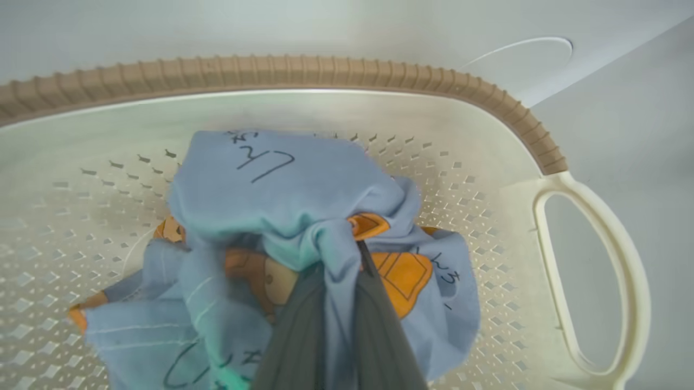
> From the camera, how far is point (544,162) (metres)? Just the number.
0.134
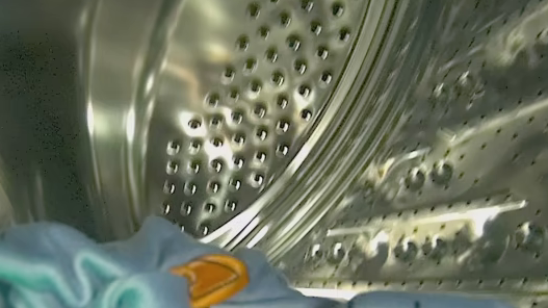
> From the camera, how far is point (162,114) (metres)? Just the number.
0.272
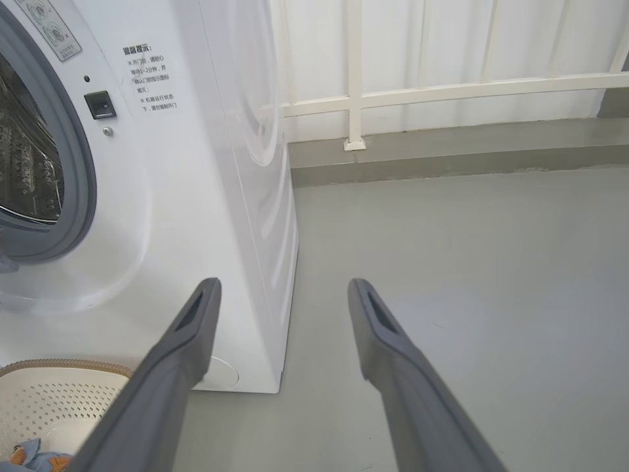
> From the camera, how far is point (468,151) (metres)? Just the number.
1.006
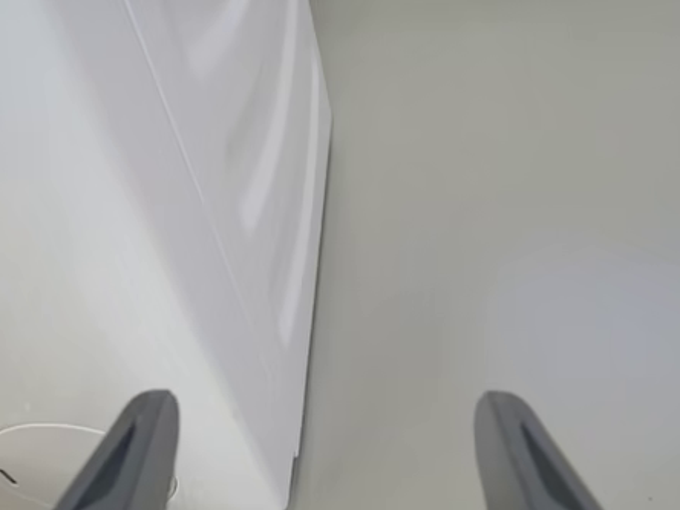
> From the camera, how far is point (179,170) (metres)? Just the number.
0.304
